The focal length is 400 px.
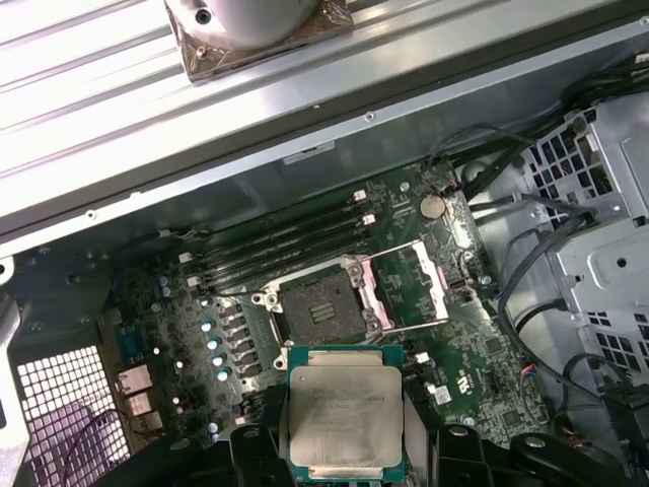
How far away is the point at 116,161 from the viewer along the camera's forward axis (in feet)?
1.206

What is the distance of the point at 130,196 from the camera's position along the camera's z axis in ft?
0.613

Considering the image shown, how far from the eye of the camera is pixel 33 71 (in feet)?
1.242

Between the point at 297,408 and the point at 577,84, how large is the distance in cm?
27.6

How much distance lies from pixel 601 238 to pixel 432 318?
131 millimetres

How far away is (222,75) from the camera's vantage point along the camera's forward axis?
0.371 metres

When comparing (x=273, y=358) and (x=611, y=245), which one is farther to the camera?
(x=273, y=358)

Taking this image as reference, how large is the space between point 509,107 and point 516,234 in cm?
11.5

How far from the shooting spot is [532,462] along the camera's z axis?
0.331 ft

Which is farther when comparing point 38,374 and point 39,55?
point 39,55

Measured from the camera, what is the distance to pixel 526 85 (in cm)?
24.2

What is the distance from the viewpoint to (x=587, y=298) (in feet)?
0.803

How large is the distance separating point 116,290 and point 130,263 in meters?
0.031

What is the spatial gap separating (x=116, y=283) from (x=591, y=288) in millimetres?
349

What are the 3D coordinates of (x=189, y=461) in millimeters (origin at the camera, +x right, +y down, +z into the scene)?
(-34, 54, 101)

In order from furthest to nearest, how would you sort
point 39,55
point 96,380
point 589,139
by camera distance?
1. point 39,55
2. point 96,380
3. point 589,139

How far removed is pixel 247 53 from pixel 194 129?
8.4 centimetres

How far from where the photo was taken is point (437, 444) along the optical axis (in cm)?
10.8

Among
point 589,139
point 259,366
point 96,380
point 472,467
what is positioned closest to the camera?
point 472,467

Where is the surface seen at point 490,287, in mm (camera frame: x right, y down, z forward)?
(136, 32, 325)

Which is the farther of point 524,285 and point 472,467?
point 524,285

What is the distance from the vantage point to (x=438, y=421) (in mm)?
124

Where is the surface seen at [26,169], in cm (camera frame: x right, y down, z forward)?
(-27.2, -7.2, 36.7)
